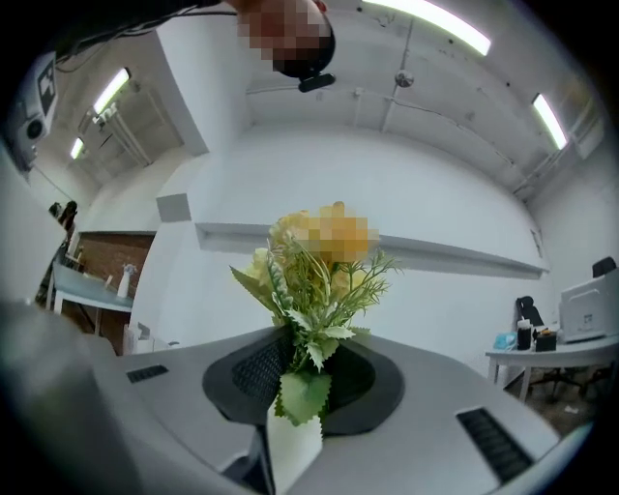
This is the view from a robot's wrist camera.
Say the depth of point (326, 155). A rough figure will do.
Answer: 1.18 m, roughly.
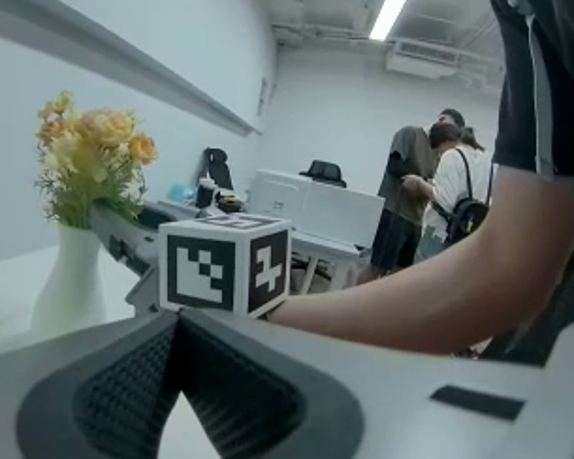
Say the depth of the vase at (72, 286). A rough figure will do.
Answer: 0.28 m, roughly.
